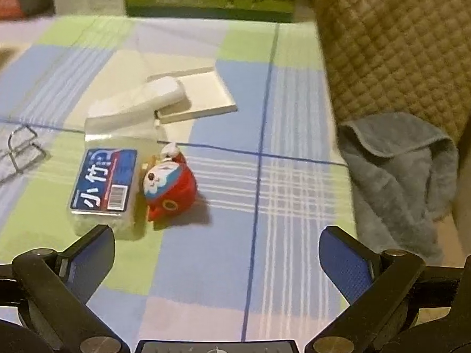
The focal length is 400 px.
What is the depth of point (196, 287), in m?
0.29
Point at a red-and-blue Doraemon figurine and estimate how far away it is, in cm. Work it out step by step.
Location: (168, 182)
Edges: (143, 186), (193, 174)
Size in the image = sqrt((193 - 143)^2 + (186 - 174)^2) = 51 px
Physical size: about 4.2 cm
Distance = focal length * physical size / size in the image = 400 * 4.2 / 51 = 32.9 cm
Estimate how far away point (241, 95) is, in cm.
47.9
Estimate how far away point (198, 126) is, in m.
0.43
